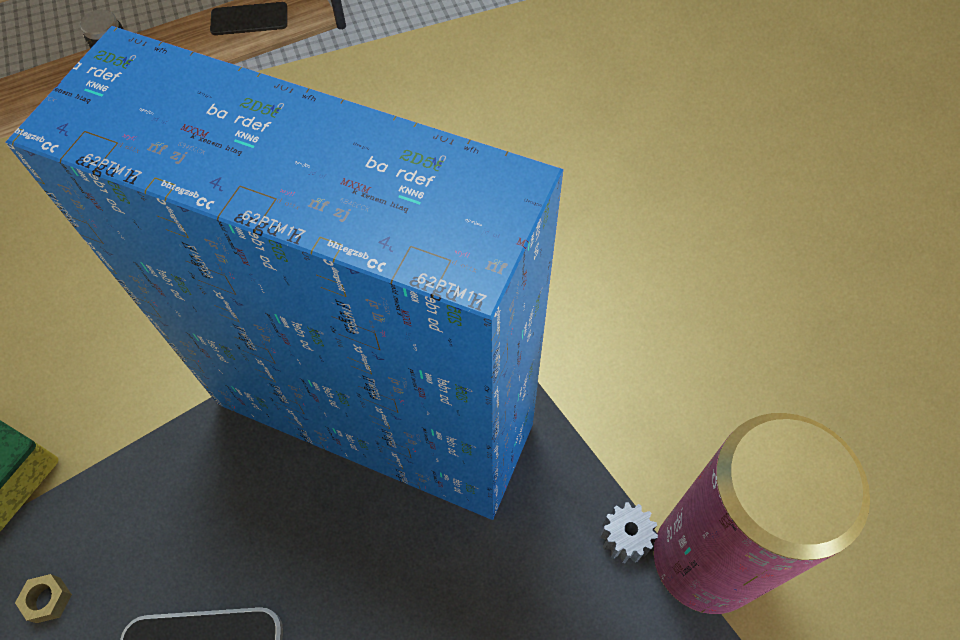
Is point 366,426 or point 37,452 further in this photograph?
point 37,452

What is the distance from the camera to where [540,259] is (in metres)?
0.255

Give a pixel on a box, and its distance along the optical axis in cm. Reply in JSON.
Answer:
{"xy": [313, 256], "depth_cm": 22.4}

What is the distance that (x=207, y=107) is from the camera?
0.250m

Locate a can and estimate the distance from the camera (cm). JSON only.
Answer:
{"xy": [762, 513], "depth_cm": 26.8}

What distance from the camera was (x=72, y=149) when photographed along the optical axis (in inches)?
9.55

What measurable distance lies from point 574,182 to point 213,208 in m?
0.313

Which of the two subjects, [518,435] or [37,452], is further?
[37,452]

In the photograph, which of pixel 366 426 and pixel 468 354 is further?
pixel 366 426

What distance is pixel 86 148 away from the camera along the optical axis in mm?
243

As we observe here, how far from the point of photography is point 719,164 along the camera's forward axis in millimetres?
511

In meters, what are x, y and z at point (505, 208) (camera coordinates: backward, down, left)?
(-0.229, -0.033, -0.007)

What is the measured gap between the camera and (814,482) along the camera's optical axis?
0.896 feet

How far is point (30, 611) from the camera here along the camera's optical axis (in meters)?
0.375

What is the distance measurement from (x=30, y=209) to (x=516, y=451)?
1.158ft

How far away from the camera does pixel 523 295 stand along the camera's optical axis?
0.248 m

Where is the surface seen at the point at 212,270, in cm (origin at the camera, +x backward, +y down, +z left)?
(-26.6, -1.7, 9.1)

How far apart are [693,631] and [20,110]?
1454 mm

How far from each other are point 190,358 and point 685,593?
0.258 metres
